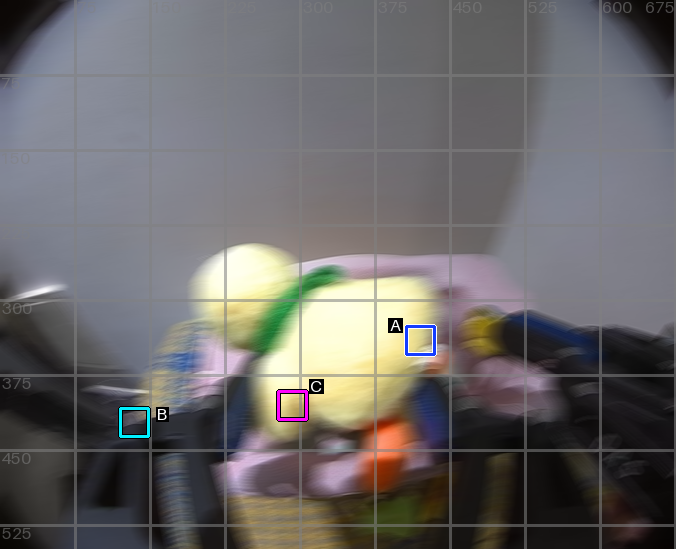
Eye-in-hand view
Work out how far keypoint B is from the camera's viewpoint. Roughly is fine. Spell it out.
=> Fifty-seven millimetres
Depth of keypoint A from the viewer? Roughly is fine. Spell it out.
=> Eighty-nine millimetres
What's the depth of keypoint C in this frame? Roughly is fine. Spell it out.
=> Ninety millimetres
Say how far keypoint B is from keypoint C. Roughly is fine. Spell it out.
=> Sixty millimetres
